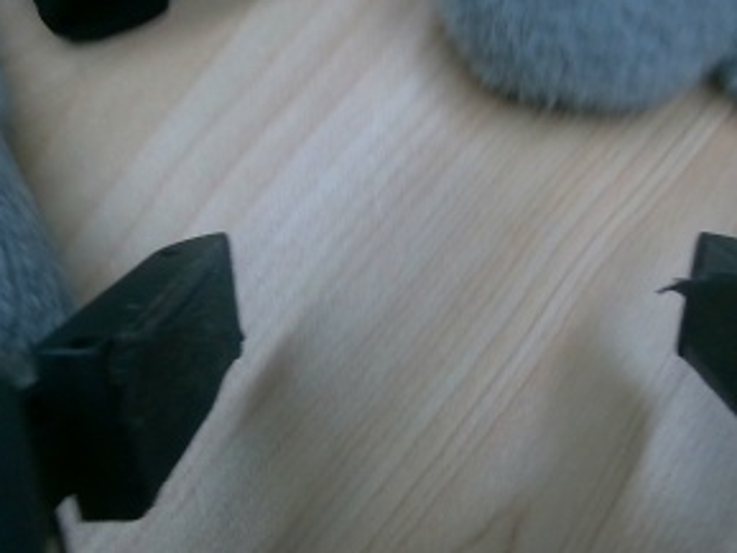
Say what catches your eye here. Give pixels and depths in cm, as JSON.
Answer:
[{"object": "fluffy mitten", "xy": [649, 31], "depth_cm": 11.2}]

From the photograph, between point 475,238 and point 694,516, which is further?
point 475,238

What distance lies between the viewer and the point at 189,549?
101 mm

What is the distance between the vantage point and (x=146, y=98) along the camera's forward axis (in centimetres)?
13.9

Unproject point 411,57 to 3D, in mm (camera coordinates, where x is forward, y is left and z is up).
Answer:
(140, -11, 56)

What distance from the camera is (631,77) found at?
0.118 m

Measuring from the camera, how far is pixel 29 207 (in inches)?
4.00

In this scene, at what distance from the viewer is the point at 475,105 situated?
0.134 meters

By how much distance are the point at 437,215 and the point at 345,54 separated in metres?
0.051

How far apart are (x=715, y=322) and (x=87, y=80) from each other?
148 mm

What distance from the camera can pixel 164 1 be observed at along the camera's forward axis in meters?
0.148

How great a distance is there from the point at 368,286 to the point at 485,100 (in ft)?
0.185

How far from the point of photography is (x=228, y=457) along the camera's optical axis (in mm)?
106

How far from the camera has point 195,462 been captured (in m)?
0.106

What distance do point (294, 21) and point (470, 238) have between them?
0.250 feet

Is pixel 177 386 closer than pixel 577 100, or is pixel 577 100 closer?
pixel 177 386

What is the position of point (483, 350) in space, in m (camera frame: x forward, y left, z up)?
(0.111, -0.024, -0.015)
